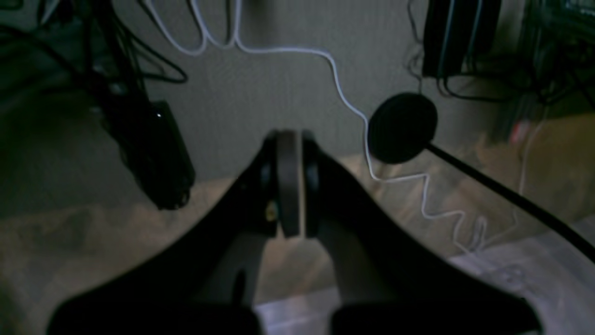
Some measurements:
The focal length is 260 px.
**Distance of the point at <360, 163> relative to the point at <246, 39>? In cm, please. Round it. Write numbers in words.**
Forty-seven centimetres.

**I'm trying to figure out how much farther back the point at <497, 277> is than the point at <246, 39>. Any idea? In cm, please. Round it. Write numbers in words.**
Sixty-three centimetres.

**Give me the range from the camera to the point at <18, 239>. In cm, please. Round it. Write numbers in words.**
Fifty-nine centimetres.

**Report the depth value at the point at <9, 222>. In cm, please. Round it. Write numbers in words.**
Fifty-six centimetres.

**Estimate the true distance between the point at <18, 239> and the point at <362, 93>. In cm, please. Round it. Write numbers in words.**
Ninety-one centimetres.

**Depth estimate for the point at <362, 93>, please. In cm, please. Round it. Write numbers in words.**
Sixty-eight centimetres.

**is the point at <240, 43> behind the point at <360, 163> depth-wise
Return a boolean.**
False

